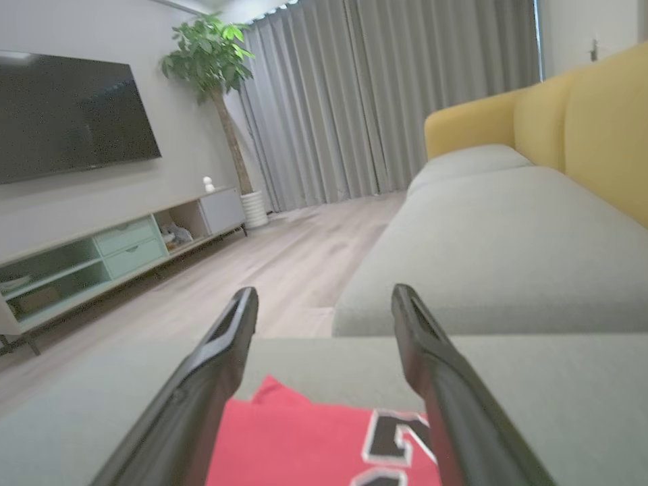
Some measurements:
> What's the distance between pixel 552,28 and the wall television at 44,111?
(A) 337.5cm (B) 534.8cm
(A)
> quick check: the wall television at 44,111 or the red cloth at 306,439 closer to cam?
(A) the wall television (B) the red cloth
(B)
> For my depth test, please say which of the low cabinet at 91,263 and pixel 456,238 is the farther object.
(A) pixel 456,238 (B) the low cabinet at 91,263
(B)
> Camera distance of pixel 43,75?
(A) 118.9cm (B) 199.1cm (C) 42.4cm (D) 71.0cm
(B)
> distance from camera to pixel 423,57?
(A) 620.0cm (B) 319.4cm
(B)
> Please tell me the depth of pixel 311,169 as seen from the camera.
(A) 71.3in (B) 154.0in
(B)
